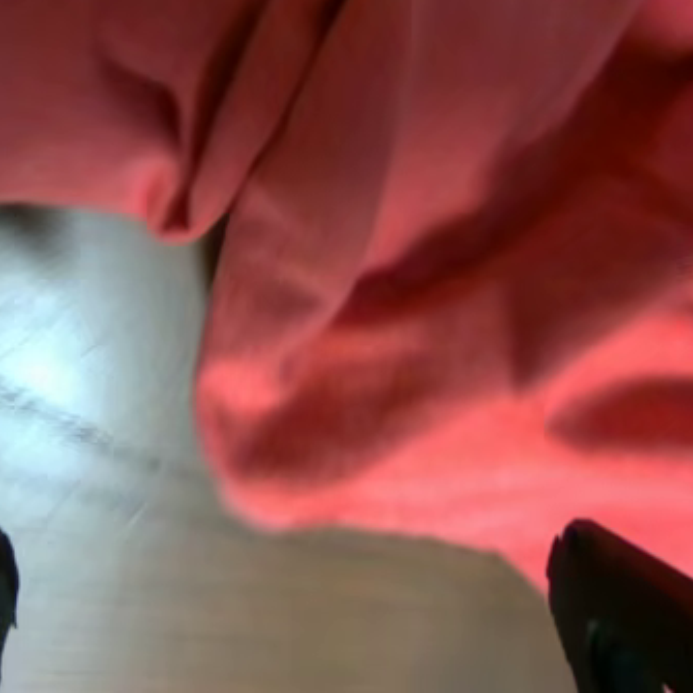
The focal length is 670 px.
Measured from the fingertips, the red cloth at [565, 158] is 9.9 cm away.
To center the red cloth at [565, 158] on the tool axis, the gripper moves 5.9 cm to the right and 4.2 cm up.
